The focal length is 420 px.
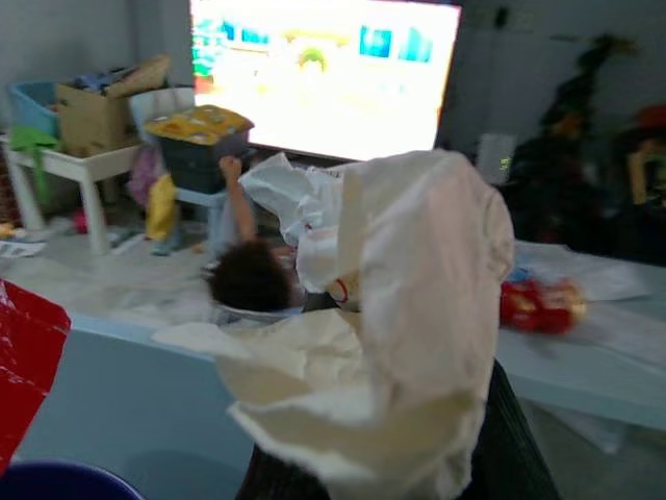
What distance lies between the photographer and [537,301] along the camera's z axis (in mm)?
732

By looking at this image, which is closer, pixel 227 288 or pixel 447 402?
pixel 447 402

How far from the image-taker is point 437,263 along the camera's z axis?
0.242 ft

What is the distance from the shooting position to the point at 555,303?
28.64 inches

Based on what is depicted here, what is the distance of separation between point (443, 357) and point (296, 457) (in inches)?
1.09

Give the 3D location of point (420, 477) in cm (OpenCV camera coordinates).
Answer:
(1.4, 3.7, 6.6)

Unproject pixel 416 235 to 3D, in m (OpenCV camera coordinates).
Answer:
(0.015, -0.001, 0.073)

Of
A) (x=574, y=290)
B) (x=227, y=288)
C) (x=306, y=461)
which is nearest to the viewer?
(x=306, y=461)

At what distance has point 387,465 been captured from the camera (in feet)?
0.216

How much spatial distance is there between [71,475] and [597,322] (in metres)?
0.853

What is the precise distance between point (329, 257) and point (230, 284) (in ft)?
2.825

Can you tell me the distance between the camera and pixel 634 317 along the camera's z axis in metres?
0.821

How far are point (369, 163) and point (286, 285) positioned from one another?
88.7 centimetres

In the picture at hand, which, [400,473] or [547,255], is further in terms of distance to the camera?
[547,255]

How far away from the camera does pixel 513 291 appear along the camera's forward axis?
746mm

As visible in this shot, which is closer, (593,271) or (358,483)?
(358,483)

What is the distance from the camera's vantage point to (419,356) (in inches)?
2.64

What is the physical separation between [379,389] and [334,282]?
2.3 cm

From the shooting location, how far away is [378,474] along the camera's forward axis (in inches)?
2.64

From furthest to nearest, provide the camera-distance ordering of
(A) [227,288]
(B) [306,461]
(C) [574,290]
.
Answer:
(A) [227,288] > (C) [574,290] > (B) [306,461]

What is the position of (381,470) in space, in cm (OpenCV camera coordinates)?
(0.8, 3.6, 6.6)

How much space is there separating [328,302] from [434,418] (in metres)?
0.028

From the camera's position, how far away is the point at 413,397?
6.6cm
